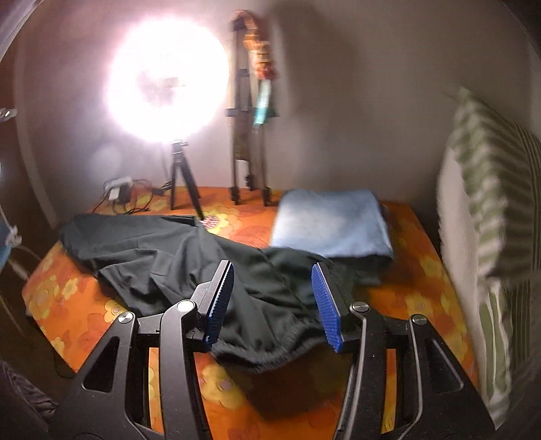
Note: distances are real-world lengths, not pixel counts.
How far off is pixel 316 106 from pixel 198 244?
42.6 centimetres

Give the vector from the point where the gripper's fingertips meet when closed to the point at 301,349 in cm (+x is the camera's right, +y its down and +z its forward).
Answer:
(3.6, 12.4, 8.3)

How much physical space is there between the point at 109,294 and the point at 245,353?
30.9 centimetres

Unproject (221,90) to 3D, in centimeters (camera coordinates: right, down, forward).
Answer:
(-12.3, -31.9, 45.0)

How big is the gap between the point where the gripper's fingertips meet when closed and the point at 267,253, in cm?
22.7

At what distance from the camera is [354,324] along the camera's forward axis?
70mm

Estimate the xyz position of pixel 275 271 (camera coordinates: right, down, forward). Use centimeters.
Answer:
(0.9, 9.1, 33.7)

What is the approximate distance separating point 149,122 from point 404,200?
82.2 centimetres

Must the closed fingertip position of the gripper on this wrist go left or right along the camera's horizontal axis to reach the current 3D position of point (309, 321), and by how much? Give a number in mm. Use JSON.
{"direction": "right", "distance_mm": 53}

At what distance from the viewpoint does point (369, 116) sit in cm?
44.3

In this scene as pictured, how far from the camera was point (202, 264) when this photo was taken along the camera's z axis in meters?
0.360

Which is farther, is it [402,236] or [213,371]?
[402,236]

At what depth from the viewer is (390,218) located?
1.647ft

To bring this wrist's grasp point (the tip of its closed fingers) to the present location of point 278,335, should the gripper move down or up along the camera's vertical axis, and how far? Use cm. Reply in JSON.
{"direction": "down", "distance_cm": 12.9}

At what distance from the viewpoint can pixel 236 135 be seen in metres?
0.477

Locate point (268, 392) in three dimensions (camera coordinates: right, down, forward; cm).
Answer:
(-0.2, 23.6, 20.5)

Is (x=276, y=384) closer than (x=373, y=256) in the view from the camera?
Yes

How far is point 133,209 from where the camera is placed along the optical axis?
1.808 feet

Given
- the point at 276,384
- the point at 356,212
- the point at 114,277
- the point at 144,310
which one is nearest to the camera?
the point at 276,384

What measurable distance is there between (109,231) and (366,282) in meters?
0.616

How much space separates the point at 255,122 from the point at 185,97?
0.764 ft

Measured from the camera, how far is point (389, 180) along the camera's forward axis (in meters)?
0.533

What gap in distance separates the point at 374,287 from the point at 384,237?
95 mm

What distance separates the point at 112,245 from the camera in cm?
39.9

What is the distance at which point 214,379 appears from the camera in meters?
0.217

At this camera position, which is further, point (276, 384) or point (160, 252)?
point (160, 252)

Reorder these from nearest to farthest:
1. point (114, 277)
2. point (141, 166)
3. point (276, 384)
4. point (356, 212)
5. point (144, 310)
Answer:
point (276, 384) < point (144, 310) < point (114, 277) < point (356, 212) < point (141, 166)
